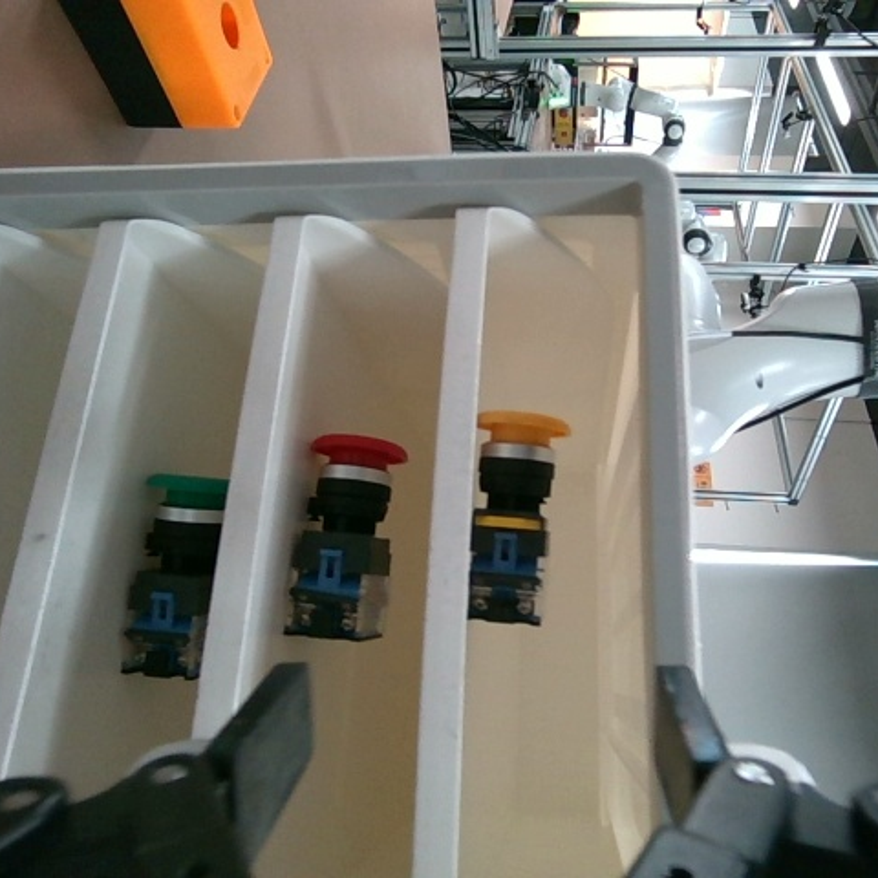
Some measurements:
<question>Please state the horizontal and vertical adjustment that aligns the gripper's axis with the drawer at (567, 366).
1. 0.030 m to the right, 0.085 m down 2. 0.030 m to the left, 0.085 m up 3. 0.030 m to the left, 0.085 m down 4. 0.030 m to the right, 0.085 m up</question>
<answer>4</answer>
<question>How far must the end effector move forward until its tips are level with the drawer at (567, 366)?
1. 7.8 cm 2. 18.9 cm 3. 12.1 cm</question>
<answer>2</answer>
